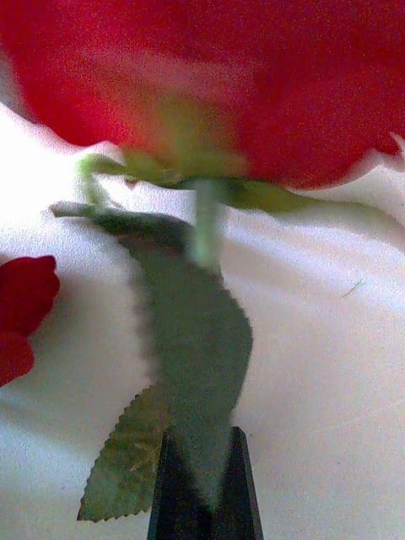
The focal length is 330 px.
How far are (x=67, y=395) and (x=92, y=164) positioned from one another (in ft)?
0.253

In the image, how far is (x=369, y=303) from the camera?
10.6 cm

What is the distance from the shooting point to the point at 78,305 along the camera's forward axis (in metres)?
0.112

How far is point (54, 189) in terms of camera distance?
4.59 inches

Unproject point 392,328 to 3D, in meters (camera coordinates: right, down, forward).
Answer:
(0.062, 0.018, 0.105)

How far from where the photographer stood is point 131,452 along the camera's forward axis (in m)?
0.098

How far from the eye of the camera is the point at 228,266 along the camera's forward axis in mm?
110

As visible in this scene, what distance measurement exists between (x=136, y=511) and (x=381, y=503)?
0.242ft

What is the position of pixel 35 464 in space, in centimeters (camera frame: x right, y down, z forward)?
(-5.3, 6.3, 10.7)

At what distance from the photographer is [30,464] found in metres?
0.107

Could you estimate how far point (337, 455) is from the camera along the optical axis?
101mm

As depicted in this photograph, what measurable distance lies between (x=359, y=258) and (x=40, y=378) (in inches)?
4.44

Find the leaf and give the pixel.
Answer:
(199, 354)

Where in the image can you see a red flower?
[210, 75]

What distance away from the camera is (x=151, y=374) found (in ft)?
0.338

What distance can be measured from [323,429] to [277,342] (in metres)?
0.030
